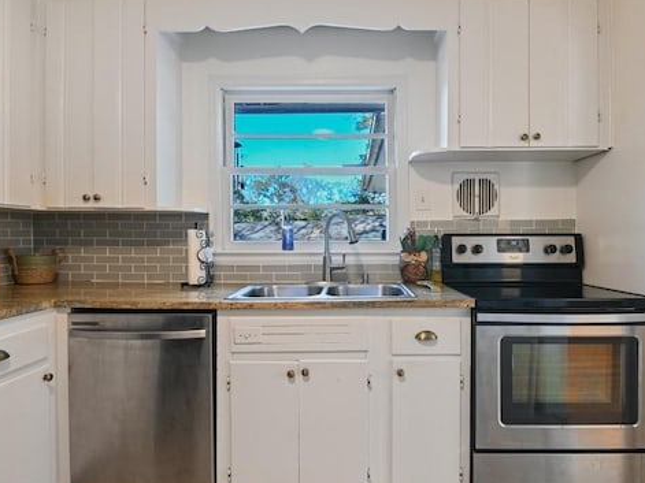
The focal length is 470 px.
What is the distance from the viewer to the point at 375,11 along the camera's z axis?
223 cm

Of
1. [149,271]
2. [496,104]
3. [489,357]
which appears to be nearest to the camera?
[489,357]

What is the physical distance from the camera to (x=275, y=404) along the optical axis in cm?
193

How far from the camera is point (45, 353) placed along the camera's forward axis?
1.94 m

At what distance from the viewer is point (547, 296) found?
1974 mm

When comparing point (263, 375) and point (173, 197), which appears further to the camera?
point (173, 197)

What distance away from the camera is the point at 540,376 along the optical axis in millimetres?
1820

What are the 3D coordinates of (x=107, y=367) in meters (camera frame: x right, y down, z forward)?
(-0.86, 0.51, 1.98)

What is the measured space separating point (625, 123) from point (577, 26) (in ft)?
1.72

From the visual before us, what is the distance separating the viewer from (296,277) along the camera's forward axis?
8.49 feet

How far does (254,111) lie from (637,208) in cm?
200

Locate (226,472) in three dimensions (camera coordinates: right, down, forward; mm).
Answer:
(-387, 945, 1961)

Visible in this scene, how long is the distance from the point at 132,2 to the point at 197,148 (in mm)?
743

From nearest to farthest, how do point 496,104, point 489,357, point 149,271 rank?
point 489,357
point 496,104
point 149,271

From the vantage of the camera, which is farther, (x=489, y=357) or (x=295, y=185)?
(x=295, y=185)

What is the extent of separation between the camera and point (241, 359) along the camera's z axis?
1.94 metres

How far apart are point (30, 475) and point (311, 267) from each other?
146 centimetres

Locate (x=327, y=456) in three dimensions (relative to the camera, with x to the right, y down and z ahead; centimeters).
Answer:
(3, 88, 192)

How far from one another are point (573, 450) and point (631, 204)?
1069 millimetres

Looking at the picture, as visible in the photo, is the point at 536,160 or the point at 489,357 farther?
the point at 536,160

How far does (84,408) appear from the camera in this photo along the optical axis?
200cm

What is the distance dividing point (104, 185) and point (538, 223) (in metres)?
2.25

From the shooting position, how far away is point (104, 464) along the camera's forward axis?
6.55 ft
